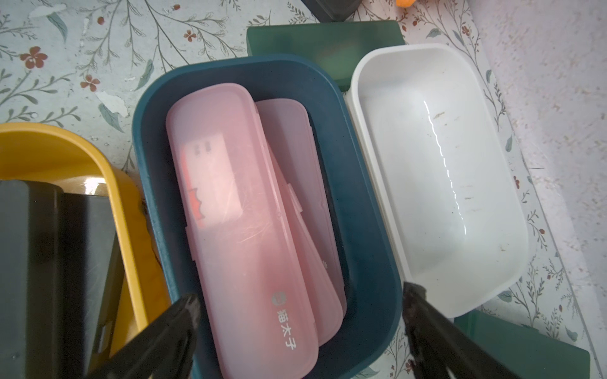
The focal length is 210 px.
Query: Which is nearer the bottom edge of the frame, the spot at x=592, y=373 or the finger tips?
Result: The spot at x=592, y=373
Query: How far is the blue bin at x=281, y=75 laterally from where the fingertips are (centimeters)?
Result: Left by 2.0 cm
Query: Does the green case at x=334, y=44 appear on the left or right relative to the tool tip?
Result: Right
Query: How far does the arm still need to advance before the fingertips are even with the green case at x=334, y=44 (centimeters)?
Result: 23.9 cm
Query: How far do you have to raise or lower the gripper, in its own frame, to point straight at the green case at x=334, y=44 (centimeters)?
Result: Up by 11.6 cm
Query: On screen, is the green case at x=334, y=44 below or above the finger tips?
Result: Above
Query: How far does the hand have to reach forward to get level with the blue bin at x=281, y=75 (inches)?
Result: 6.1 in
